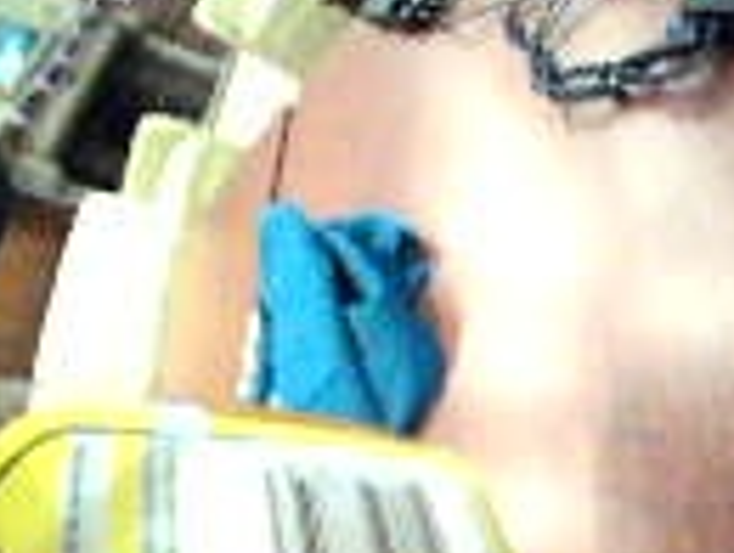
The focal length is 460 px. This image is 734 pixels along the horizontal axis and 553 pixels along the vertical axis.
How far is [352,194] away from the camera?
0.454m

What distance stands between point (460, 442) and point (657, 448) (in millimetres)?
120

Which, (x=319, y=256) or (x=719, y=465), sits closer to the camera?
(x=719, y=465)

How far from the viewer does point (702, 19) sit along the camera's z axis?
0.588 feet

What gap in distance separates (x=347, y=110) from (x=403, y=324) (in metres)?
0.327

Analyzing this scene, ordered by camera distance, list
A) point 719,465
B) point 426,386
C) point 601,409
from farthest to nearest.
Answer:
point 426,386, point 601,409, point 719,465

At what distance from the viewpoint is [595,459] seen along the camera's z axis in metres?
0.191

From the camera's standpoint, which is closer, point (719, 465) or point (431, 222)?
point (719, 465)

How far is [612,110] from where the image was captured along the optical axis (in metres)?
0.237

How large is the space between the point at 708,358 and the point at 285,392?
27.0cm

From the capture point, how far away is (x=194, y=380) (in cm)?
70.3

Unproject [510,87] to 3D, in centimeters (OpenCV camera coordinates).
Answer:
(10.3, -14.0, 31.1)

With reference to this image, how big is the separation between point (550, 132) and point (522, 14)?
0.135 meters

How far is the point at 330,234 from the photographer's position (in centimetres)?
34.6

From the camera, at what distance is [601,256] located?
0.223 metres

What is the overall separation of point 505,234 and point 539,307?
57mm

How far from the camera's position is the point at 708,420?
154 millimetres

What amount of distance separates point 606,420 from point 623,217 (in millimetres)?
104

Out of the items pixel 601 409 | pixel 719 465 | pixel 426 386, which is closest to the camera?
pixel 719 465

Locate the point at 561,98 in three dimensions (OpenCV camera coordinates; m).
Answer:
(0.119, -0.113, 0.260)

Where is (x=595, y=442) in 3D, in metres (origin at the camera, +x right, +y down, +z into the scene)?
(0.110, 0.078, 0.194)

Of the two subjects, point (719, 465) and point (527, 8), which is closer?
point (719, 465)

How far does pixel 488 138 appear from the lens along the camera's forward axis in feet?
1.042
